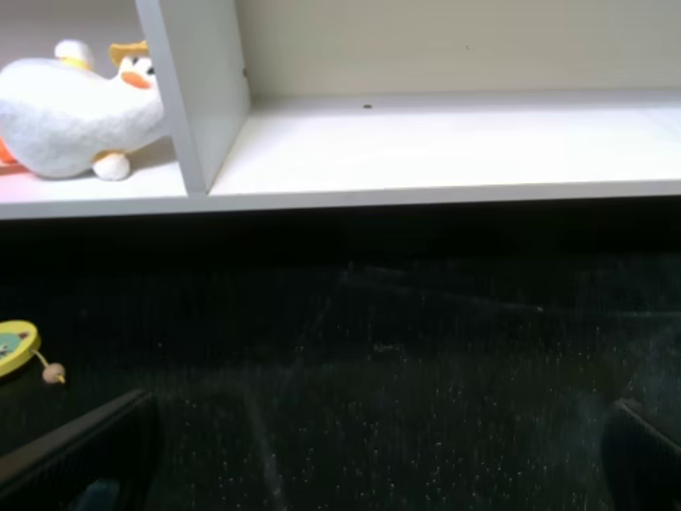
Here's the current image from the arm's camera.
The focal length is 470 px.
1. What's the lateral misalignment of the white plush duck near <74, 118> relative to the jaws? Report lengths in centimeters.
Maybe 19.4 centimeters left.
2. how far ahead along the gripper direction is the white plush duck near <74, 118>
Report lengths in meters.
Close to 0.216 meters.
